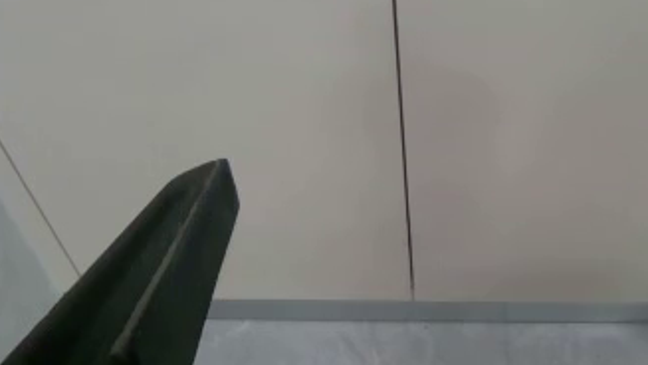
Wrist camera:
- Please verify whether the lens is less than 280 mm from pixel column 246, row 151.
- no
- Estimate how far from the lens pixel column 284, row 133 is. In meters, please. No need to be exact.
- Its depth is about 0.63 m.
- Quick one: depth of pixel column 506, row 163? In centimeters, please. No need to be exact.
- I'd estimate 62 cm.
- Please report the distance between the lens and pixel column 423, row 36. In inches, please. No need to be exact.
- I'd say 21 in.
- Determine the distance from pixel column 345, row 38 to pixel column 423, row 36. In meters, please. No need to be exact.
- Roughly 0.07 m.
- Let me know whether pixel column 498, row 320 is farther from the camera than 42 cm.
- yes
